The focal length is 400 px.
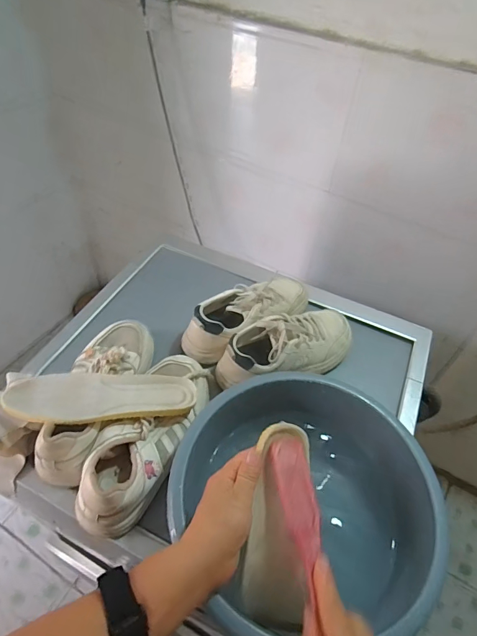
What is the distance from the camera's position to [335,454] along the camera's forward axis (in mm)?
578

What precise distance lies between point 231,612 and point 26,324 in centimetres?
157.7

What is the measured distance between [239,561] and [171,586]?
0.279ft

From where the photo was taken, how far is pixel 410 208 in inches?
37.01

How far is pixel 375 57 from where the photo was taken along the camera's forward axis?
74.5 cm

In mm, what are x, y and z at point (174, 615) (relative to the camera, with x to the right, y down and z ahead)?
(-52, 243, 323)

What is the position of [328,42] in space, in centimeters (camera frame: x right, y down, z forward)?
(17.3, -53.1, 76.3)

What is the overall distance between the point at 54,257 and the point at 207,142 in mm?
940

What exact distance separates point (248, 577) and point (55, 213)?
1.534 m

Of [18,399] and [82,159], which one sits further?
[82,159]

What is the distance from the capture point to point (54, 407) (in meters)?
0.509

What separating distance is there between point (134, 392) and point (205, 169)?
2.438ft

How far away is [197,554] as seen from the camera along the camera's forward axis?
34.6 cm

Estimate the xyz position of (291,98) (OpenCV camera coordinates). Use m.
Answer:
(0.116, -0.481, 0.868)

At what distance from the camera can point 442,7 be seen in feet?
2.175

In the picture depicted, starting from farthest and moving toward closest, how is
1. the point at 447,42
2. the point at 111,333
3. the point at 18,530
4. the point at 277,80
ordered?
the point at 18,530 > the point at 277,80 > the point at 447,42 > the point at 111,333

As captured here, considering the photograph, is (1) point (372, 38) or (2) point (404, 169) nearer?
(1) point (372, 38)

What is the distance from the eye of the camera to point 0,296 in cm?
156.0

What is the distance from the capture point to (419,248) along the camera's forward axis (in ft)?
3.232

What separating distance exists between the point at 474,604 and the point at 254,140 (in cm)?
145.2

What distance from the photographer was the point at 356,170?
36.47 inches

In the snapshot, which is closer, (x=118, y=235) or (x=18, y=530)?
(x=18, y=530)

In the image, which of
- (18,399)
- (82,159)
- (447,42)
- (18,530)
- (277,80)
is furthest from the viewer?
(82,159)
